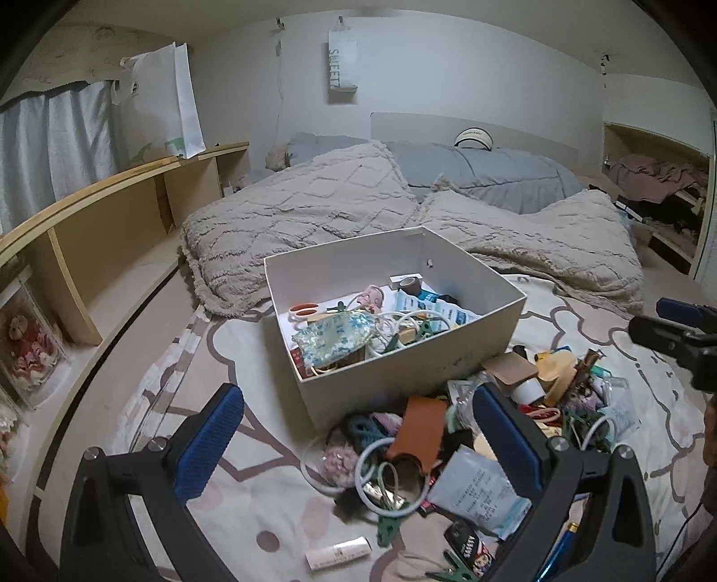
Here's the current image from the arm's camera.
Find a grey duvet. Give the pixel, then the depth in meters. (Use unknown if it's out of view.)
(484, 173), 0.805 meters
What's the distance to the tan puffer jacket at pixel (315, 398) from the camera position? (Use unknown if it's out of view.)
unknown
